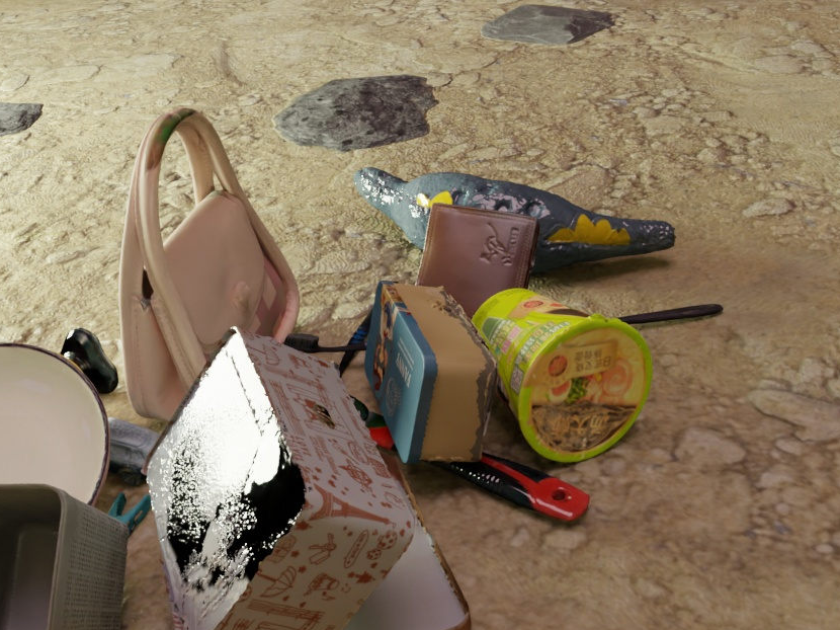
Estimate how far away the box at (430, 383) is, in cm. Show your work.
Edges: (427, 286), (427, 461)
Physical span: about 13.1 cm
Apparent span = 461 - 286 = 175 px
Focal length: about 930 px
Depth = focal length * physical span / apparent span = 930 * 13.1 / 175 = 69.6 cm
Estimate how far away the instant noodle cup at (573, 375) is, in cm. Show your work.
Edges: (497, 373), (652, 373)
Physical span: about 11.9 cm
Apparent span = 652 - 497 = 155 px
Depth = focal length * physical span / apparent span = 930 * 11.9 / 155 = 71.4 cm
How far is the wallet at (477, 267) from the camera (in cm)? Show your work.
Edges: (422, 254), (529, 275)
Physical span: about 9.8 cm
Apparent span = sqrt((529 - 422)^2 + (275 - 254)^2) = 109 px
Depth = focal length * physical span / apparent span = 930 * 9.8 / 109 = 83.6 cm
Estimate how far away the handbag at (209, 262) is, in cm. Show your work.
Edges: (168, 112), (168, 420)
Physical span: about 24.7 cm
Apparent span = 420 - 112 = 308 px
Depth = focal length * physical span / apparent span = 930 * 24.7 / 308 = 74.6 cm
